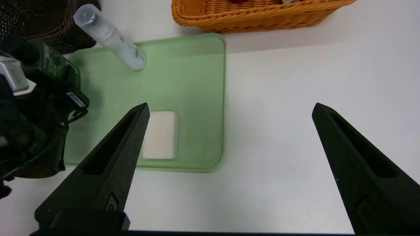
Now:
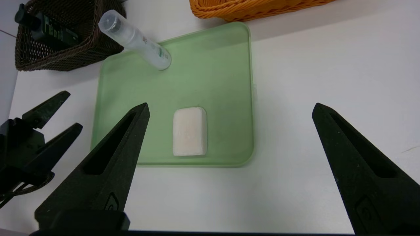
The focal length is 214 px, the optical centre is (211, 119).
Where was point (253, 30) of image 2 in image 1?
[229, 43]
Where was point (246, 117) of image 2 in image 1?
[218, 124]
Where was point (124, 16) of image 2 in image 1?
[101, 12]
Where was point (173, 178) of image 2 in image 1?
[140, 181]
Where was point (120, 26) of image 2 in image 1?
[97, 22]
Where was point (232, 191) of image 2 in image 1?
[199, 196]
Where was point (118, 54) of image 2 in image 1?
[89, 49]
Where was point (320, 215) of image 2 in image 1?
[279, 219]
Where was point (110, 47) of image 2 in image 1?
[81, 41]
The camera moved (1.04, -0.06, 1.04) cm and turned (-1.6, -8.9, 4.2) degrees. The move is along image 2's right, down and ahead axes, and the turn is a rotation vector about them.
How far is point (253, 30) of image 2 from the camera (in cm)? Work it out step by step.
Same point in image 1: (229, 43)
Lens distortion: small
Corrected for the turn = (229, 43) rotated by (1.6, 8.9, -4.2) degrees = (257, 32)
Shift in x = 257 - 253 = 4 px, too small to triangulate
Depth ≈ 39.9 cm
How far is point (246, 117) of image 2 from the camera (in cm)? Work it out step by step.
Same point in image 1: (218, 124)
Lens distortion: small
Corrected for the turn = (218, 124) rotated by (1.6, 8.9, -4.2) degrees = (252, 116)
Shift in x = 252 - 246 = 6 px, too small to triangulate
Depth ≈ 36.6 cm
